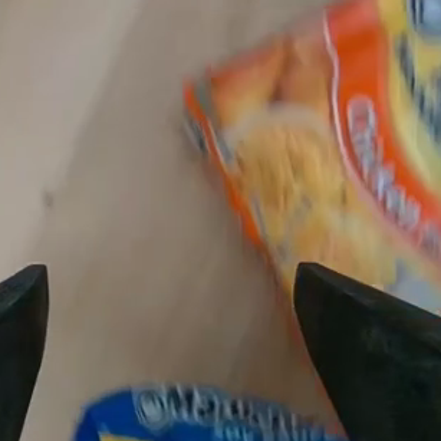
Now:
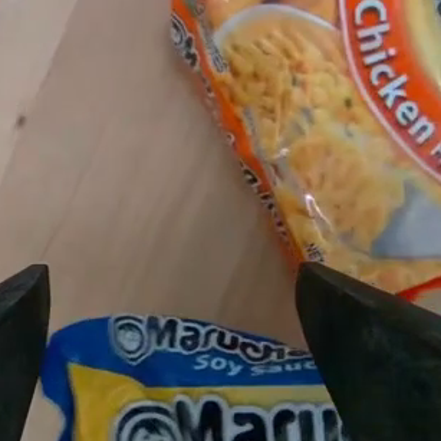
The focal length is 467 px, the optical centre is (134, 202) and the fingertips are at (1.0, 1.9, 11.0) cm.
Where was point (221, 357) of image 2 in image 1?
[235, 428]
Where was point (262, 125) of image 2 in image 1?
[267, 213]
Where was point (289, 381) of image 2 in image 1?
out of view
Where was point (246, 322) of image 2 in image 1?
[255, 386]
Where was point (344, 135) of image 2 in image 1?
[340, 221]
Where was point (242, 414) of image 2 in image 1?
out of view
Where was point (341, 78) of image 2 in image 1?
[336, 172]
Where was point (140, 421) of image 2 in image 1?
out of view
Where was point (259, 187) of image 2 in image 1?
[265, 265]
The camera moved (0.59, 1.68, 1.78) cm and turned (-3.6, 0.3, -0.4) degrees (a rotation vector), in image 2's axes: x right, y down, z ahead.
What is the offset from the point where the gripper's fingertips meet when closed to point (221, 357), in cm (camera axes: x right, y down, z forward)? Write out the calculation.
In image 1: (235, 428)
Lens distortion: small
Corrected for the turn = (235, 428) rotated by (3.6, -0.3, 0.4) degrees = (228, 393)
Disparity in y = 393 - 357 = 36 px
Pixels from centre = 393 - 202 = 191 px
Depth = (focal length * move down - pixels from centre * move ahead) / disparity = (467 * 1.68 - 191 * 1.78) / 36 = (784.56 - 339.98) / 36 = 444.58 / 36 = 12.3 cm
Right of the camera = (x - centre x) * depth / focal length = (221 - 134) * 12.3 / 467 = 2.3 cm
Down from the camera = (y - centre y) * depth / focal length = (357 - 202) * 12.3 / 467 = 4.1 cm
From the fingertips = (right, down, depth) - fingertips = (2.3, 4.1, 12.3) - (1.0, 1.9, 11.0) = (1.3, 2.2, 1.3) cm
Would closing now pinch that exact spot? no
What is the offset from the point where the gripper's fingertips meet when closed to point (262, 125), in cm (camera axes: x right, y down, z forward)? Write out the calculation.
In image 1: (267, 213)
Lens distortion: small
Corrected for the turn = (267, 213) rotated by (3.6, -0.3, 0.4) degrees = (264, 185)
Disparity in y = 185 - 125 = 60 px
Pixels from centre = 185 - 202 = -17 px
Depth = (focal length * move down - pixels from centre * move ahead) / disparity = (467 * 1.68 - (-17) * 1.78) / 60 = (784.56 - (-30.26)) / 60 = 814.82 / 60 = 13.6 cm
Right of the camera = (x - centre x) * depth / focal length = (262 - 134) * 13.6 / 467 = 3.7 cm
Down from the camera = (y - centre y) * depth / focal length = (125 - 202) * 13.6 / 467 = -2.2 cm
From the fingertips = (right, down, depth) - fingertips = (3.7, -2.2, 13.6) - (1.0, 1.9, 11.0) = (2.7, -4.1, 2.6) cm
Would closing now pinch that exact spot? no
